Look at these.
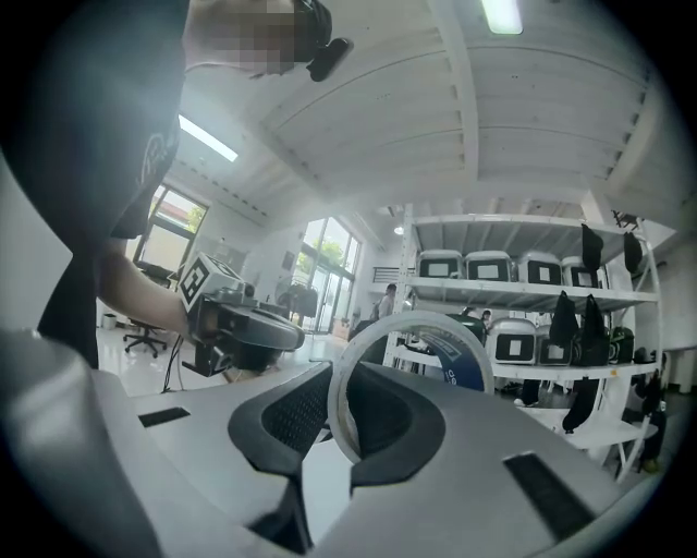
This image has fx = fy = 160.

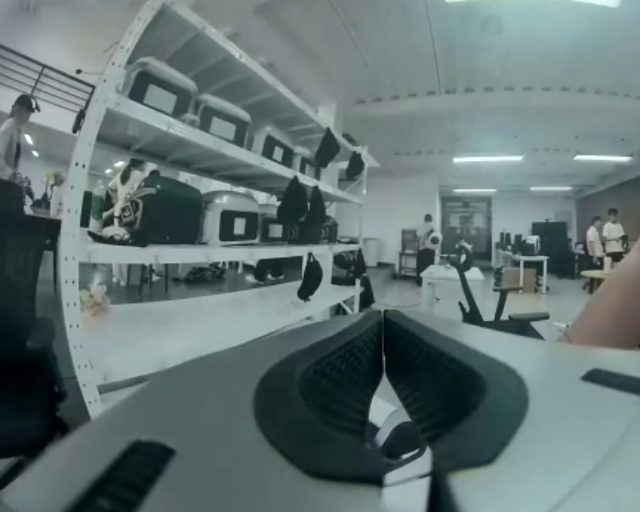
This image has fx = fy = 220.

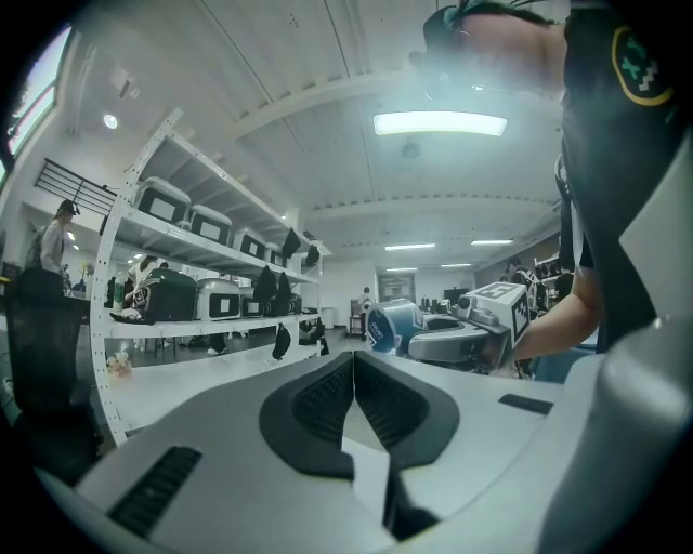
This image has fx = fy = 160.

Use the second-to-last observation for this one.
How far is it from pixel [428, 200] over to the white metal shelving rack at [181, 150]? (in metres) 4.86
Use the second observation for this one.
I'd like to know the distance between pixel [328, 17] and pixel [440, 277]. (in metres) 2.58
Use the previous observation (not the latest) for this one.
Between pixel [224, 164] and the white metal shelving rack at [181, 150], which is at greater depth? pixel [224, 164]
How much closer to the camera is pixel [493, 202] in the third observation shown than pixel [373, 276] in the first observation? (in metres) 4.05
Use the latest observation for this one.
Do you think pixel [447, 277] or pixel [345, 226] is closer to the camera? pixel [345, 226]
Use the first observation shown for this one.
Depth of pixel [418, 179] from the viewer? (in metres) 1.68
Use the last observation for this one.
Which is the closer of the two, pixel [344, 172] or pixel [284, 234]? pixel [284, 234]
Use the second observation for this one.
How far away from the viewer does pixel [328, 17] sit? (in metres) 1.22
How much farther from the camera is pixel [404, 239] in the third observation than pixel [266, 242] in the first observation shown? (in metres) 0.86
